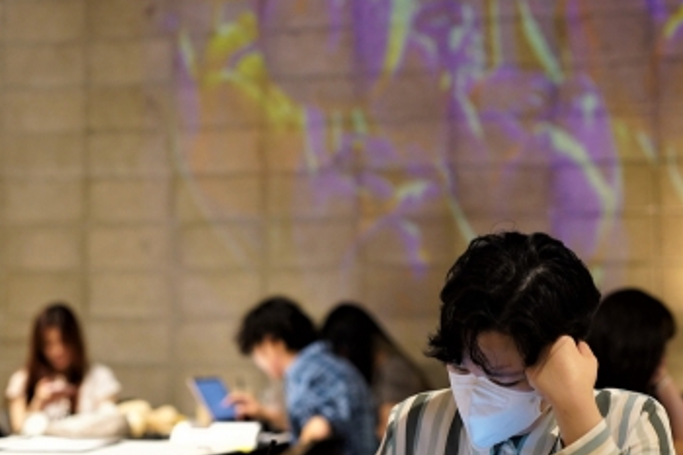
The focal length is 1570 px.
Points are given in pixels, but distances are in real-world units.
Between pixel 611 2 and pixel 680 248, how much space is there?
1372 mm

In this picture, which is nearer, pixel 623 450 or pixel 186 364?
pixel 623 450

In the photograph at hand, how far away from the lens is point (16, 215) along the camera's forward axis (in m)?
9.35

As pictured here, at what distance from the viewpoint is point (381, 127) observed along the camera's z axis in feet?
28.7

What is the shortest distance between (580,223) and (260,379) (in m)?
1.98

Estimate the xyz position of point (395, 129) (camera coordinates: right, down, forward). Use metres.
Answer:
(0.30, -0.54, 8.74)

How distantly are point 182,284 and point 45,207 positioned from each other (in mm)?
979

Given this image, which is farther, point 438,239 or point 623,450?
point 438,239

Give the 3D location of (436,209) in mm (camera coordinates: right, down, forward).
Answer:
(523, -97, 8684)

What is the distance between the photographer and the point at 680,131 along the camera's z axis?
8.41 metres

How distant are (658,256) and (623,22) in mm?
1272

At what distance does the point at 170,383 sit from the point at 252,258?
2.83ft

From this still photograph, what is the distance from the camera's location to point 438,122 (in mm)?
8688

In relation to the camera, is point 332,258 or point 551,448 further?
point 332,258

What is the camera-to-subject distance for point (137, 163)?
915cm

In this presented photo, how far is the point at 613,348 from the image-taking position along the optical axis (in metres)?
4.90

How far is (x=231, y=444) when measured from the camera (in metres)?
6.01

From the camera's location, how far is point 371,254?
8.77 meters

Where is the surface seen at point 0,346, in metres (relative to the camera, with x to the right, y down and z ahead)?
(-2.03, 0.71, 9.32)

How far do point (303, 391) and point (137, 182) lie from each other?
299 cm

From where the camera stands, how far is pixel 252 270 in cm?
897
